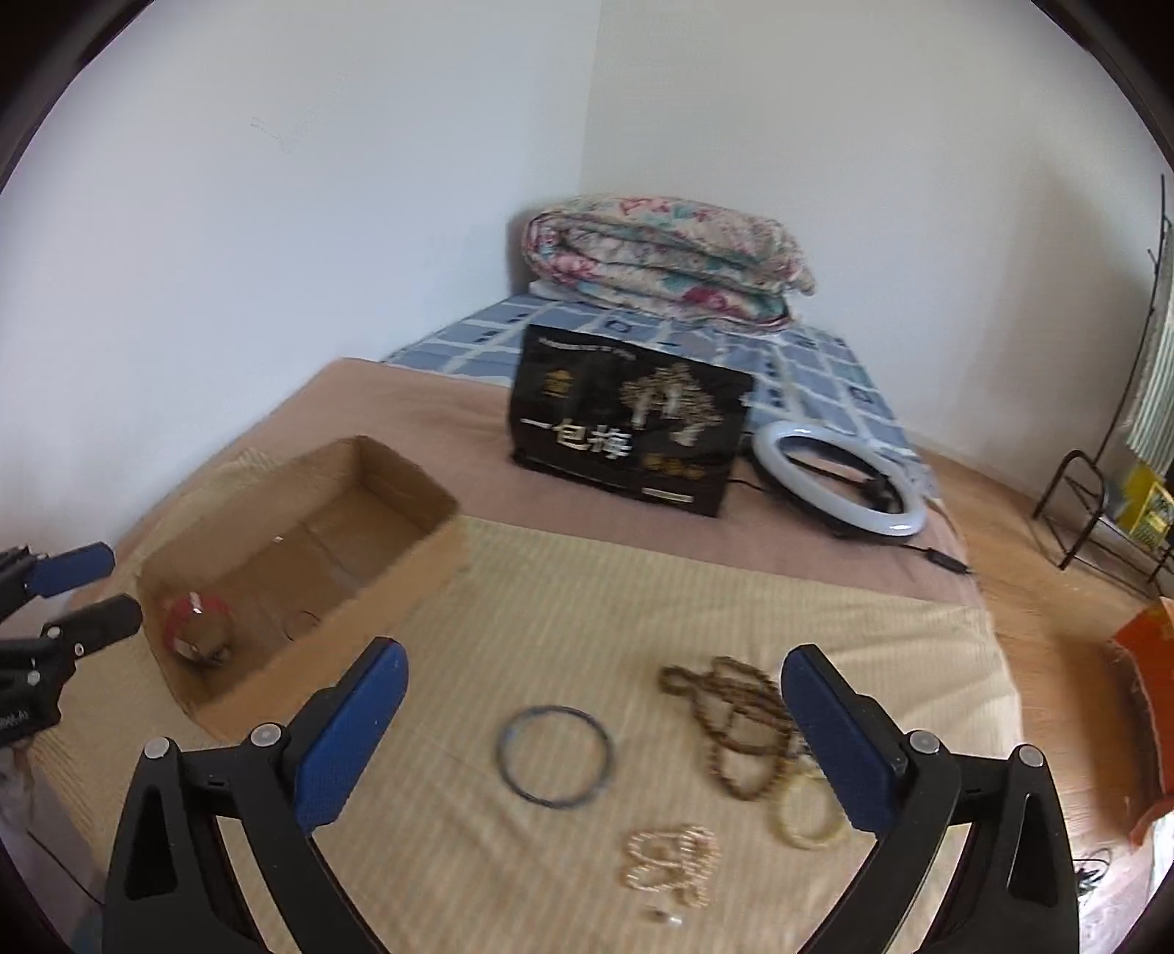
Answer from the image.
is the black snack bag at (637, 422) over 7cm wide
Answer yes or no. Yes.
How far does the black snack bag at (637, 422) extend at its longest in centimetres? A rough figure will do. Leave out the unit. 23
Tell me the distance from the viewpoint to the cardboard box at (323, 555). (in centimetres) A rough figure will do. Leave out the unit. 34
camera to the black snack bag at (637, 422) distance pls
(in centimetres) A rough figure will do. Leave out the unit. 43
